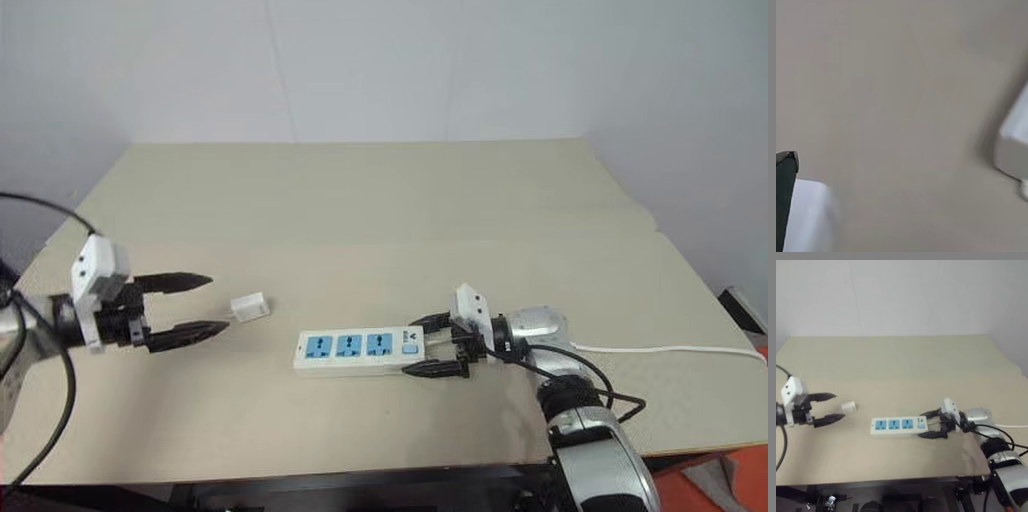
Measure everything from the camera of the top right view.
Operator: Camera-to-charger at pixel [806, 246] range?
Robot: Relative to the camera, the charger at pixel [806, 246] sits at a depth of 0.188 m.
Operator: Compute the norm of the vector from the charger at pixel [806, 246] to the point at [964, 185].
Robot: Straight-line distance, the charger at pixel [806, 246] to the point at [964, 185]: 0.082 m.
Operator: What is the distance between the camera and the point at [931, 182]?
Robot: Seen from the camera, the point at [931, 182] lies at a depth of 0.227 m.
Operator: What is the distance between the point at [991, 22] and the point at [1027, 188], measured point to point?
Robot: The point at [991, 22] and the point at [1027, 188] are 0.133 m apart.
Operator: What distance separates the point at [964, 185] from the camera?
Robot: In this image, the depth of the point at [964, 185] is roughly 0.224 m.
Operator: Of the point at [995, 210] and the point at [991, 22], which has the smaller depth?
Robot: Comparing the point at [995, 210] and the point at [991, 22], the smaller distance from the camera belongs to the point at [995, 210].
